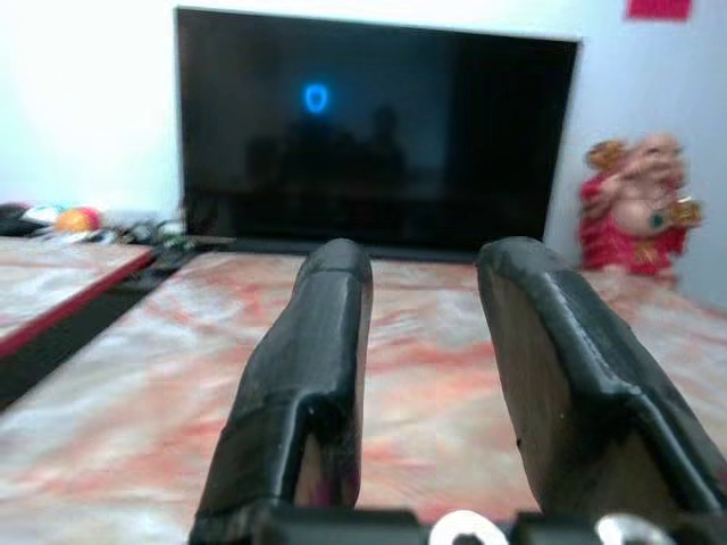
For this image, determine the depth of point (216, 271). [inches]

approximately 30.8 in

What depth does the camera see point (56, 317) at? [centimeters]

approximately 57.8 cm

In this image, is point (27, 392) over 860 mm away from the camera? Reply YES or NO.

NO

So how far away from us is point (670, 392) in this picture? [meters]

approximately 0.064 m

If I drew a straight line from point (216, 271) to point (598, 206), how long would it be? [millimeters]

approximately 1001 mm

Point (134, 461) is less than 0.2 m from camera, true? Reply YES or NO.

NO

